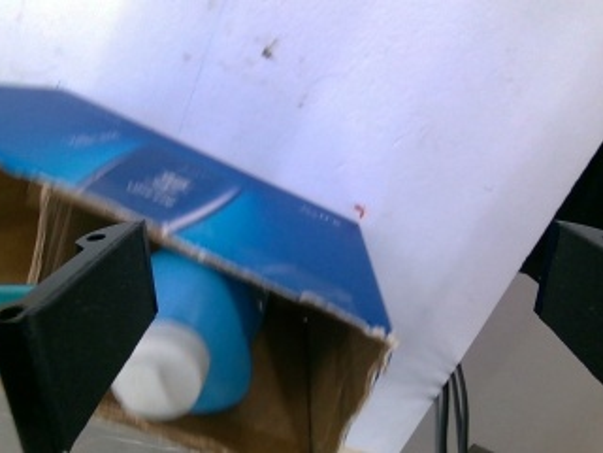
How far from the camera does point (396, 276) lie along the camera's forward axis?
0.344 metres

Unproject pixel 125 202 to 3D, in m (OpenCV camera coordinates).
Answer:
(-0.073, -0.010, 0.171)

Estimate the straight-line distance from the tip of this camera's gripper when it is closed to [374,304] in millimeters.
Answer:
87

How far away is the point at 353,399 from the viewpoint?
191mm

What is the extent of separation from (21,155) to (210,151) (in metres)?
0.157

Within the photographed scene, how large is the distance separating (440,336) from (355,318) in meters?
0.226

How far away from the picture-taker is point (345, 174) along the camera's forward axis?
0.318m

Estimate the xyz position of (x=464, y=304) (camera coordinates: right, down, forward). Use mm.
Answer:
(142, 68, 353)

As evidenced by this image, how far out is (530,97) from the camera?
300mm

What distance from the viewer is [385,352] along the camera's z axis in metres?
0.175

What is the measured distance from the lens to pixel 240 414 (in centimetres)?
22.9

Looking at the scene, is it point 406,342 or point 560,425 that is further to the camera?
point 560,425

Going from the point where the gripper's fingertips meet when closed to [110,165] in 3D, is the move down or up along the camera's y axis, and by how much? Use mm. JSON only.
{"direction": "up", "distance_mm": 38}

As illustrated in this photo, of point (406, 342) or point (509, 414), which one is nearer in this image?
point (406, 342)

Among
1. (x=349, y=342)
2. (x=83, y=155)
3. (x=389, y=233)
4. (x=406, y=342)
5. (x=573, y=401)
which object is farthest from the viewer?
(x=573, y=401)

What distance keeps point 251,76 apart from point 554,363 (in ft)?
4.054

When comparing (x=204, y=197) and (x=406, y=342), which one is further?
(x=406, y=342)

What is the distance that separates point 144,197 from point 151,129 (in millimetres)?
145

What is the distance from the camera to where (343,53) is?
292mm

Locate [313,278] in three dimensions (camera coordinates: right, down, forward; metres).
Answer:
(0.006, 0.024, 0.190)

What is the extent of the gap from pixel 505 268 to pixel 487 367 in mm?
953

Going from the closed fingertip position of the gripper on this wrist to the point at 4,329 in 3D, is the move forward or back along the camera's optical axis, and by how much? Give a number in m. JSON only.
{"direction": "back", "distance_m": 0.056}

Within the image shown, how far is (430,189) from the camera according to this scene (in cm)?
32.1

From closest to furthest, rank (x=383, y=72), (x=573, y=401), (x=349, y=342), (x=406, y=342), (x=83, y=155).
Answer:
(x=83, y=155), (x=349, y=342), (x=383, y=72), (x=406, y=342), (x=573, y=401)

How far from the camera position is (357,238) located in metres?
0.286

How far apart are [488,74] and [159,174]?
24.1 cm

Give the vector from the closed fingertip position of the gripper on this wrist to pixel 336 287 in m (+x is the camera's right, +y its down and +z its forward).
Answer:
(0.004, 0.021, 0.076)
